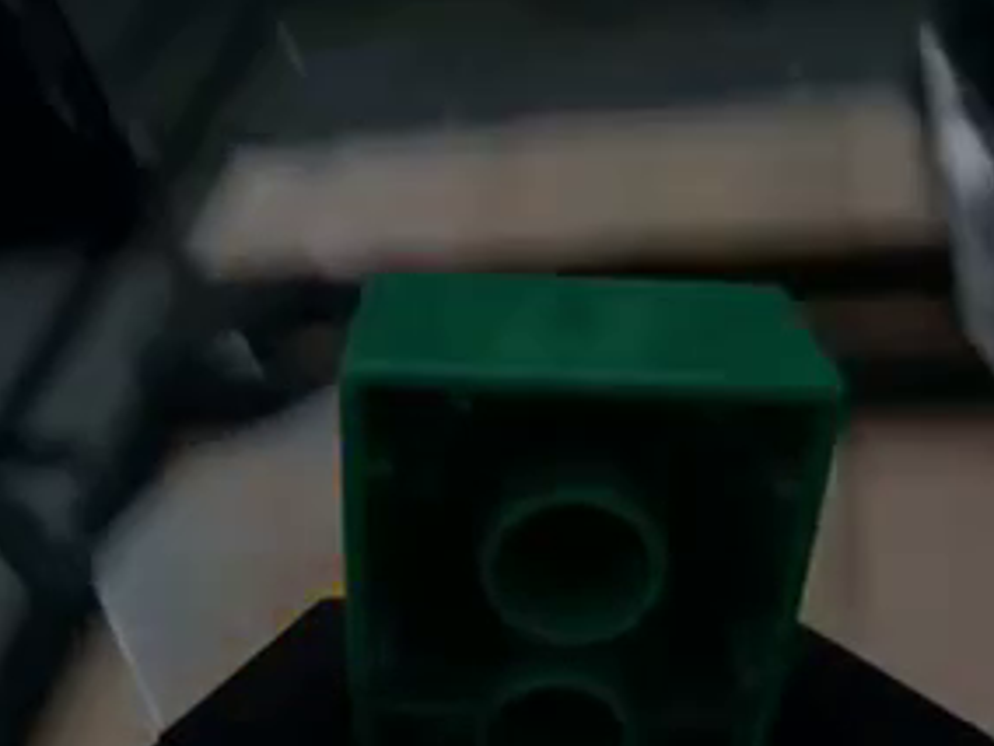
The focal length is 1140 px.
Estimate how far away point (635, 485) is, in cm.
7.1
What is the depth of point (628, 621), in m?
0.073
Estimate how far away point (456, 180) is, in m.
0.475
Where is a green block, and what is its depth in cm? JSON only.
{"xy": [589, 418], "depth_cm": 7.0}
